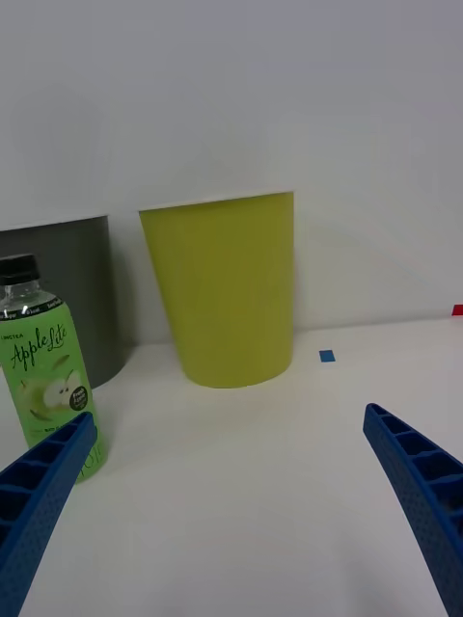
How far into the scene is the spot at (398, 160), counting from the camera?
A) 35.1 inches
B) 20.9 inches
B)

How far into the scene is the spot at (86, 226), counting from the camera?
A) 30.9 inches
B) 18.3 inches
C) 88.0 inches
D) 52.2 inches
B)

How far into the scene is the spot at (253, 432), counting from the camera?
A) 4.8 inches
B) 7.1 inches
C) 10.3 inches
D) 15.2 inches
D)

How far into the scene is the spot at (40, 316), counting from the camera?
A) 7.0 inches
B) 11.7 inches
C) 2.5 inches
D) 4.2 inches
B)

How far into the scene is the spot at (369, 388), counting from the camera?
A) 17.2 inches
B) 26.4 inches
A)

